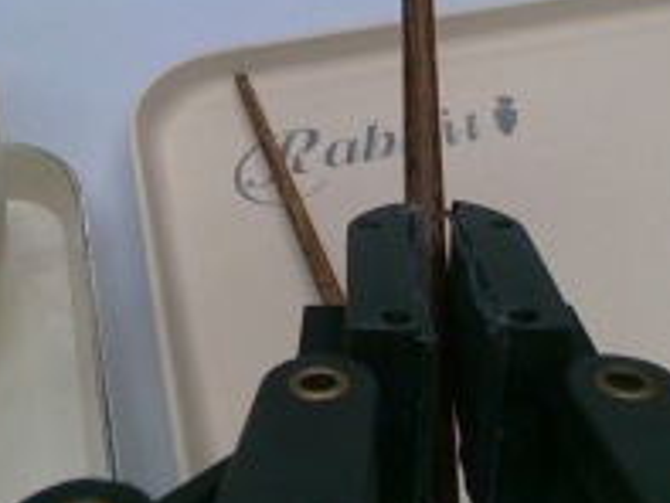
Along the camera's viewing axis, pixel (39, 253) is 21.4 cm out.
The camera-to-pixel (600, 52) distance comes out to 27.8 cm.
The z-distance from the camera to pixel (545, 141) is 24.7 cm.
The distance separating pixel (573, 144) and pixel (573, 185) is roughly 2.0 cm.
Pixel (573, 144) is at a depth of 24.7 cm.
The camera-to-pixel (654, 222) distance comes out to 22.5 cm.
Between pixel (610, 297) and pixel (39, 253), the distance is 16.4 cm.
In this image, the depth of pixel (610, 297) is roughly 20.7 cm.
